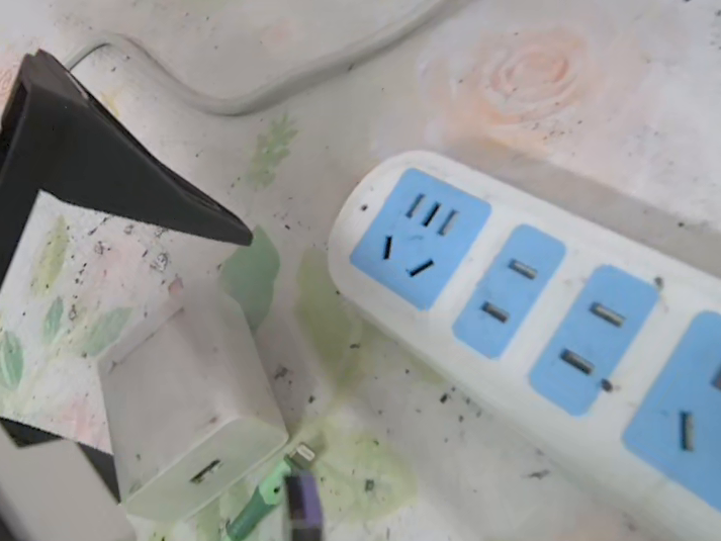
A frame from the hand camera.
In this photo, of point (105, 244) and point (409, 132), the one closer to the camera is point (409, 132).
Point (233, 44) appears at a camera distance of 34.0 centimeters.
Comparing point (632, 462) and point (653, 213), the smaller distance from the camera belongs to point (632, 462).
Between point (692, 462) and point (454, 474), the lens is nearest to point (692, 462).
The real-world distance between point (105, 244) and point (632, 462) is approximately 25.9 centimeters.
